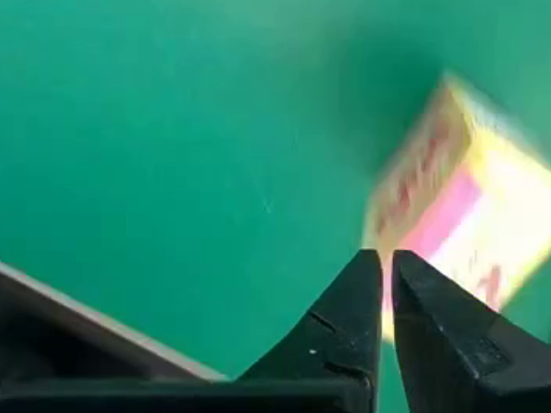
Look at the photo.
Q1. What's the z-distance of the surface at (100, 111) from the camera? Round it.
A1. 32 centimeters.

Q2. What's the z-distance of the surface at (298, 160) from the camera? Round it.
A2. 29 centimeters.

Q3. What's the z-distance of the surface at (273, 160) from the camera? Round it.
A3. 29 centimeters.

